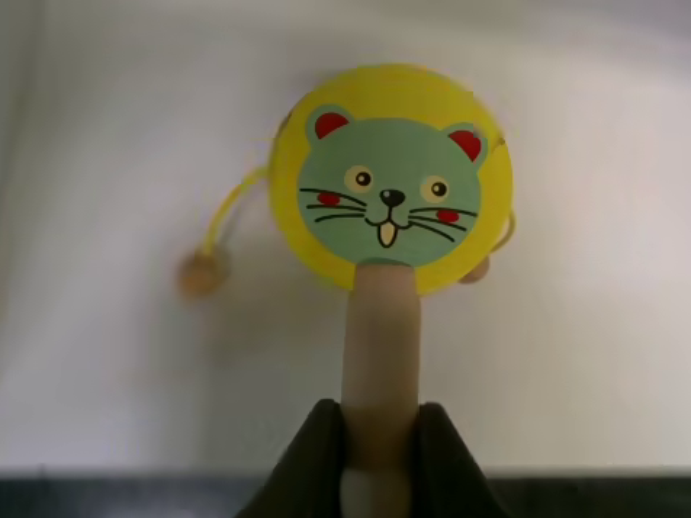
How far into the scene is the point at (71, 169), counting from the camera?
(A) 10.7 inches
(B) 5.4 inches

(B) 5.4 inches

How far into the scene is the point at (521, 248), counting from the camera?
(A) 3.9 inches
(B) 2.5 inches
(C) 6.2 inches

(C) 6.2 inches

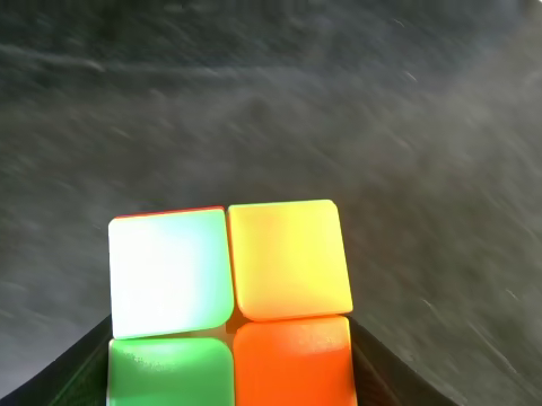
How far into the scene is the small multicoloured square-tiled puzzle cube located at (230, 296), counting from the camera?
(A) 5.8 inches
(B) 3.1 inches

(B) 3.1 inches

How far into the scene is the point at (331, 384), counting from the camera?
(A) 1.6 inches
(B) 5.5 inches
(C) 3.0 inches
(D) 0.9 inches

(C) 3.0 inches

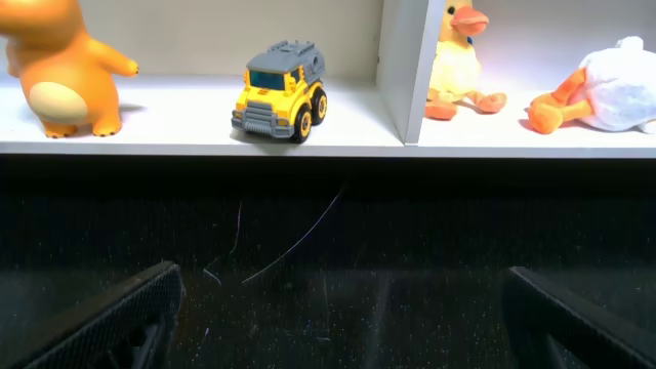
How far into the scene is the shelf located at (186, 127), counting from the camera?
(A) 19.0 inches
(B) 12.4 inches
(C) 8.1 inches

(B) 12.4 inches

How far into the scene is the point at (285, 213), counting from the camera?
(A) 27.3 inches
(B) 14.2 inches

(B) 14.2 inches

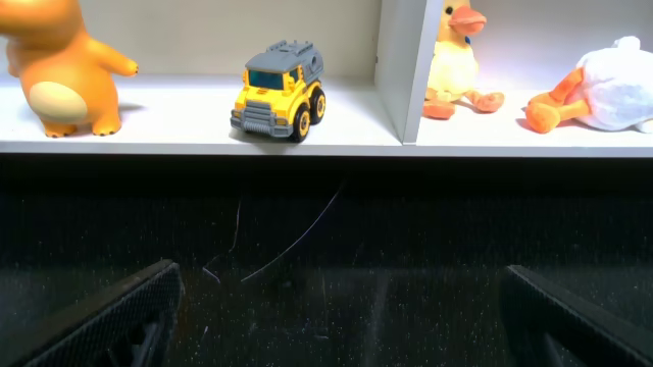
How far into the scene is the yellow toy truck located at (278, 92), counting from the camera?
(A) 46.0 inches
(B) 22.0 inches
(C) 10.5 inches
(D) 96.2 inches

(C) 10.5 inches

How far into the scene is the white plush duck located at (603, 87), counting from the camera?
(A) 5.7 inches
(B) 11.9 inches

(B) 11.9 inches

